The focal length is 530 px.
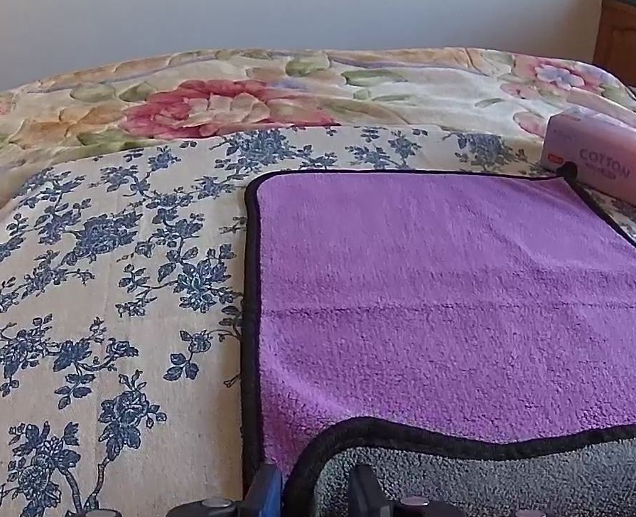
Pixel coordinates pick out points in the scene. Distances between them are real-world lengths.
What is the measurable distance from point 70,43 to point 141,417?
1607 millimetres

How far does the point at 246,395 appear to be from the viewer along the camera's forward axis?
21.4 cm

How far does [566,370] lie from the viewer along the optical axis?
0.783 ft

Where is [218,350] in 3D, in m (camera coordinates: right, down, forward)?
(-0.048, 0.043, 0.247)

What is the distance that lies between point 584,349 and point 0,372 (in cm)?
30.3

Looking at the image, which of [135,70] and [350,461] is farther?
[135,70]

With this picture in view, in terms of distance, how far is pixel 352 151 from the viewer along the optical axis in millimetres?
488

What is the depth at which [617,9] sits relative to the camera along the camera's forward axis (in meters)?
1.502

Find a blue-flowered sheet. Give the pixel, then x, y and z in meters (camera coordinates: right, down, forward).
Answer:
(65, 318), at (-0.138, 0.028, 0.266)

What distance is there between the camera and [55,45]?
143.4cm

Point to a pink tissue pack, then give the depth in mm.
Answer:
[627, 168], 428 mm

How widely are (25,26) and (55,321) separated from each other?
5.136ft

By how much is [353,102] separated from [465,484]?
612mm

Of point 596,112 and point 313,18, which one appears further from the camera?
point 313,18

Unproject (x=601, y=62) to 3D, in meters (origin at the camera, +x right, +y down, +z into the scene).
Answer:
(1.015, -0.764, 1.647)

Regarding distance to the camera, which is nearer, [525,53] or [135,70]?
[135,70]

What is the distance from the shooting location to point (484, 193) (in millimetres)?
411

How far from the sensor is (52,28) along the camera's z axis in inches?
55.05

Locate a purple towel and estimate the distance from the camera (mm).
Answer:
(470,297), 284 mm

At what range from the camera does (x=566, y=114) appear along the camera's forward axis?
466mm
